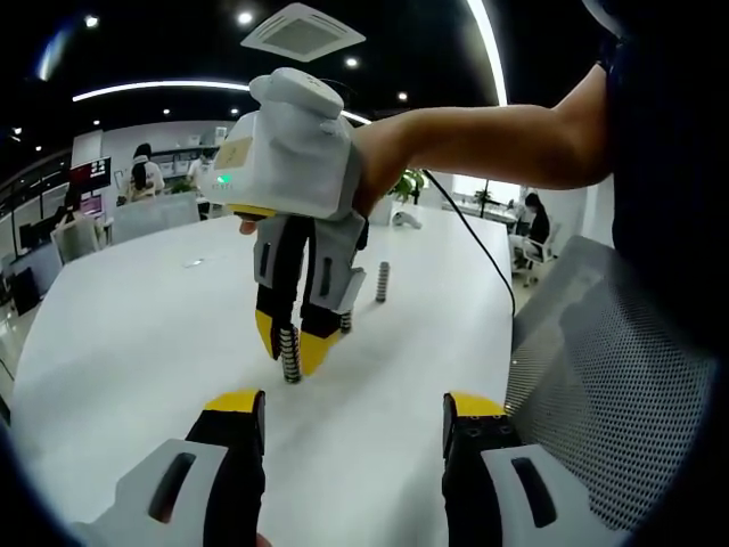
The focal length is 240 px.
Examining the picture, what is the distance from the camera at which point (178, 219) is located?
2.989 ft

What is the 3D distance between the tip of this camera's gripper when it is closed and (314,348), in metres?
0.07

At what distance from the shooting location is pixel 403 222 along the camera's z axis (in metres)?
0.96

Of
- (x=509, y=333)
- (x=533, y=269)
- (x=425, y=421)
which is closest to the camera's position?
(x=425, y=421)

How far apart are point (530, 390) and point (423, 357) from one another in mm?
129

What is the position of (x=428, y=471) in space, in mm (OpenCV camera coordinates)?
(46, 130, 123)

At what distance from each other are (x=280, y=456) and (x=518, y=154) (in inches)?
11.81

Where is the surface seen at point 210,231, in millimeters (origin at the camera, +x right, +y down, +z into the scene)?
(-540, -180, 728)

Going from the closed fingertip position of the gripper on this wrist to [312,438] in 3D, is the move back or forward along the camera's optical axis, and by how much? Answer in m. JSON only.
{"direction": "forward", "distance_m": 0.031}

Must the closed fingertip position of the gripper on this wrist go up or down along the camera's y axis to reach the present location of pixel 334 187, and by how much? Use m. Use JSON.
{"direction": "up", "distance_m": 0.106}

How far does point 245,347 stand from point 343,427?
13.8cm

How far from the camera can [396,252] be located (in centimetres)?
59.4

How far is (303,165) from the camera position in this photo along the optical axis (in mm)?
97

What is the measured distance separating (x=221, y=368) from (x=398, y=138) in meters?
0.25

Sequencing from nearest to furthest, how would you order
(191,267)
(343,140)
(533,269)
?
1. (343,140)
2. (191,267)
3. (533,269)

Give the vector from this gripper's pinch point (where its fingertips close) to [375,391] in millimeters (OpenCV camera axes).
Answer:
(9, 37, 80)

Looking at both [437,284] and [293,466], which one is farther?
[437,284]

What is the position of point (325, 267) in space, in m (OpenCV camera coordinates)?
(-0.023, -0.010, 0.155)

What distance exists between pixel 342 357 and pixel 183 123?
5.42m

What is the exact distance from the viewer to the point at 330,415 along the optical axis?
0.551 ft

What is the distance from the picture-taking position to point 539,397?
16.8 cm

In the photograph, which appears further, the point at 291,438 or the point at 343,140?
the point at 291,438

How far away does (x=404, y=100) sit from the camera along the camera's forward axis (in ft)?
12.26

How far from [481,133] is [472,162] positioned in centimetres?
2.7

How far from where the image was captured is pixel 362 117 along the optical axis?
444.1 centimetres

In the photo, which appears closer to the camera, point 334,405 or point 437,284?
point 334,405

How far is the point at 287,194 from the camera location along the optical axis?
0.319ft
